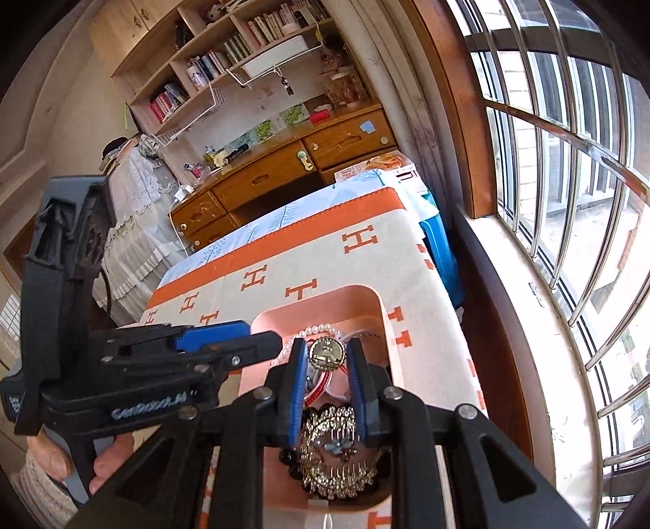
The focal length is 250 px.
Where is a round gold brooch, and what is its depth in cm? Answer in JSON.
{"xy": [327, 353], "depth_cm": 12.4}
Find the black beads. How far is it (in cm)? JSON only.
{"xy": [289, 457], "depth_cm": 15.8}
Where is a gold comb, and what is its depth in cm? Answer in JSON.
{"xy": [337, 452], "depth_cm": 14.5}
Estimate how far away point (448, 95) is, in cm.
48.0
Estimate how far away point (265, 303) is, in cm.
32.6
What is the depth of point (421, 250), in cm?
26.6
